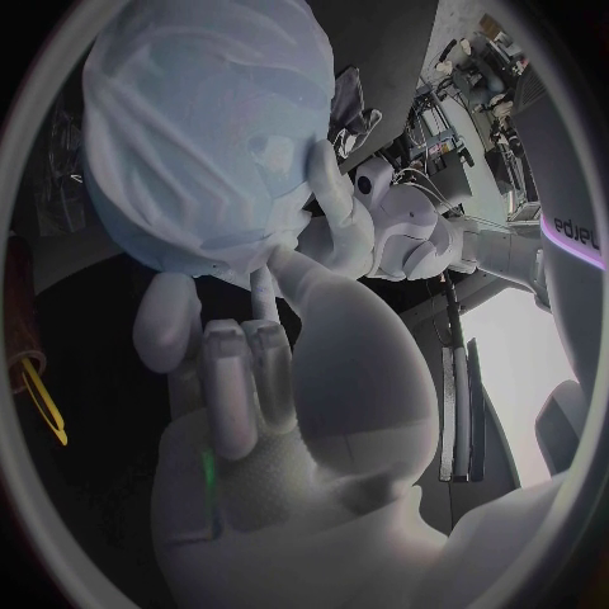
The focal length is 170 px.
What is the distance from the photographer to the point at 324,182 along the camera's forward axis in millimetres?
97

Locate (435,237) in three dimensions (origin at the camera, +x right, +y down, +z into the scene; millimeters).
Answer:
(210, -81, 207)

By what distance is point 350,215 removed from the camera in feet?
0.451

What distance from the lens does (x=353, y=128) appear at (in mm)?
292

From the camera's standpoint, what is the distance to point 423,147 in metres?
0.840

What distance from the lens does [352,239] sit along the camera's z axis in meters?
0.155

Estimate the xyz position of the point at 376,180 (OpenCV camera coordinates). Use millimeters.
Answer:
(86, -111, 162)

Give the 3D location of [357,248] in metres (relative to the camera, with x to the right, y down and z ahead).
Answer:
(0.058, -0.045, 0.163)

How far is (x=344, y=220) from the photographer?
0.452 feet

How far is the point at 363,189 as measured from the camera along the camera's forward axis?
0.179 meters

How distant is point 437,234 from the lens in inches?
8.11

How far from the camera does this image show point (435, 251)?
0.193 meters
